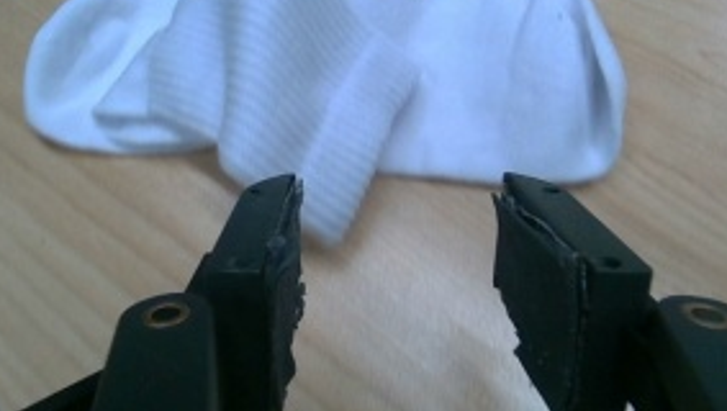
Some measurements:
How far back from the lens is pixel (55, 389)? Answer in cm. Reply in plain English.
Pixel (55, 389) appears at a camera distance of 15.8 centimeters.
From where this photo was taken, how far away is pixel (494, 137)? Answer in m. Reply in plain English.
In this image, the depth of pixel (494, 137) is roughly 0.176 meters.
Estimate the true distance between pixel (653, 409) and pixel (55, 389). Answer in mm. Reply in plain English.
A string stretched from pixel (653, 409) to pixel (55, 389) would measure 154 millimeters.
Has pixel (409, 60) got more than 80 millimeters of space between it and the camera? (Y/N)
Y
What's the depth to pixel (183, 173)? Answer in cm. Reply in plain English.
Pixel (183, 173) sits 18.5 centimeters from the camera.
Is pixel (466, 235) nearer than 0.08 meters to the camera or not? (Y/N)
N
